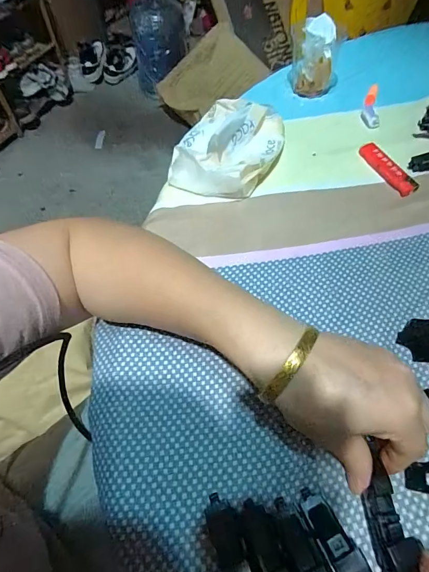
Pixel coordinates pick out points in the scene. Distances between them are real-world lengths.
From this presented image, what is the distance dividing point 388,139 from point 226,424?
39.5 cm

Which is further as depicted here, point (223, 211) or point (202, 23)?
point (202, 23)

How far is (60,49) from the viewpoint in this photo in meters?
2.115

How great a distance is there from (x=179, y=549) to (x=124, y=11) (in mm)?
2931

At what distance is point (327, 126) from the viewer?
44.8 cm

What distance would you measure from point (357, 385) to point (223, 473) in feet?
0.380

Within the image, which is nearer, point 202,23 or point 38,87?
point 38,87

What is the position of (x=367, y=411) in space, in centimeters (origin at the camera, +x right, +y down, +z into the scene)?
(8.0, 6.5, 18.0)

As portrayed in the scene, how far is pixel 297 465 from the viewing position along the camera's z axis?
237mm

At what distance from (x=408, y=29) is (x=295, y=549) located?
773 mm

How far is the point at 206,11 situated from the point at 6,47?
1.165 m

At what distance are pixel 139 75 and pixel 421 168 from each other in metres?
2.384

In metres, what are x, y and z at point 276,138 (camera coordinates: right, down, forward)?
(0.073, -0.171, 0.412)

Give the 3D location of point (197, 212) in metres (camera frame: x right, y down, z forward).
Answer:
(-0.018, -0.078, 0.380)

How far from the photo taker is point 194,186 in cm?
38.7

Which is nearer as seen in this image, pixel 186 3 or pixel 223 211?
pixel 223 211

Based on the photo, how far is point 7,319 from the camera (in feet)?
0.766

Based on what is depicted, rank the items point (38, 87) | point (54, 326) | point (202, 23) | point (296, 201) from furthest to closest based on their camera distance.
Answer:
point (202, 23) > point (38, 87) > point (296, 201) > point (54, 326)

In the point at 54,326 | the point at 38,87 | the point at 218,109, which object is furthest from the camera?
the point at 38,87

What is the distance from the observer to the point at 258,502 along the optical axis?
22.6cm

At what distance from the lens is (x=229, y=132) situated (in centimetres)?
36.1

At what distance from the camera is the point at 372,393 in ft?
0.595

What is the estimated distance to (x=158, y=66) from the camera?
2212 mm
